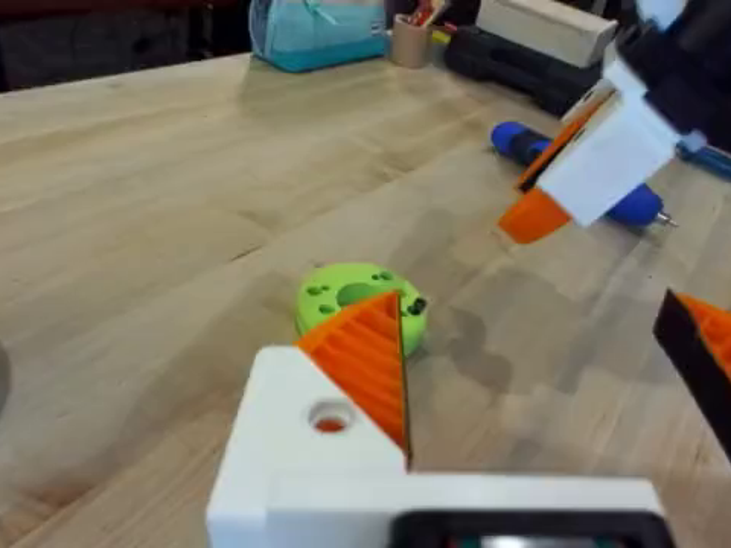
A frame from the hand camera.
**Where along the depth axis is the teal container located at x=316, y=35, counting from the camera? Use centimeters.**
75cm.

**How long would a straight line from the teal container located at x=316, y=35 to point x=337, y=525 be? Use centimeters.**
76cm.

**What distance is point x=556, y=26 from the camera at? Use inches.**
31in.

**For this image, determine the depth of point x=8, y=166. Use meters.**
0.46m.

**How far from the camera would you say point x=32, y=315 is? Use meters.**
0.35m.

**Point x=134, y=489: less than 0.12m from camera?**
No.

